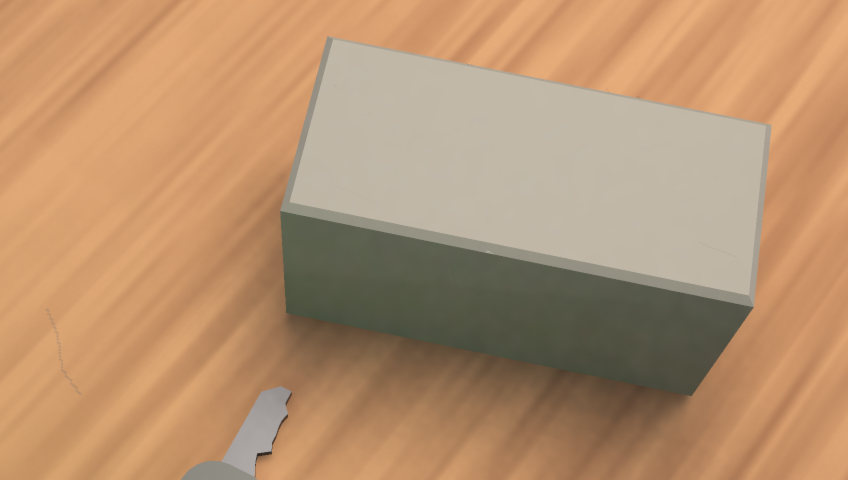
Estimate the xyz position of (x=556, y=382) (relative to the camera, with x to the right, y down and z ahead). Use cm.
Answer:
(2.9, 3.1, 31.0)

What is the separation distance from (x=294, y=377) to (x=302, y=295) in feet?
0.062

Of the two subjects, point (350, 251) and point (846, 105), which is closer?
point (350, 251)

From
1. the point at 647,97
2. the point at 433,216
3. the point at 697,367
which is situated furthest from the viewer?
the point at 647,97

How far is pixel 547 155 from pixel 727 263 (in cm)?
4.0

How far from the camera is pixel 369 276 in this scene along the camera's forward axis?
28.6 cm

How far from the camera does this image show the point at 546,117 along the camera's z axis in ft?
0.912

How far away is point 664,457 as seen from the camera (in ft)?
0.999

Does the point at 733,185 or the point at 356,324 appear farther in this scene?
the point at 356,324

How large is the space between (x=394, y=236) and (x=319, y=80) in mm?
36

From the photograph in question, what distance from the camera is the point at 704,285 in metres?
0.264

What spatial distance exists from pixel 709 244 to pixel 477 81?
56mm

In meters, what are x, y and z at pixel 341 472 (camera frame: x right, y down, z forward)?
(-0.017, 0.049, 0.298)

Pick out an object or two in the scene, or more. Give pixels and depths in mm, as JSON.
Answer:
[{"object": "block", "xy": [523, 217], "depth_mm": 268}]

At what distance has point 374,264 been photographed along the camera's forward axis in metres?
0.280

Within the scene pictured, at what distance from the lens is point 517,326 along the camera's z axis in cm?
29.4

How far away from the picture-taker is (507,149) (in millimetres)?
274

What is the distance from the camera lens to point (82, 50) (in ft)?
1.113
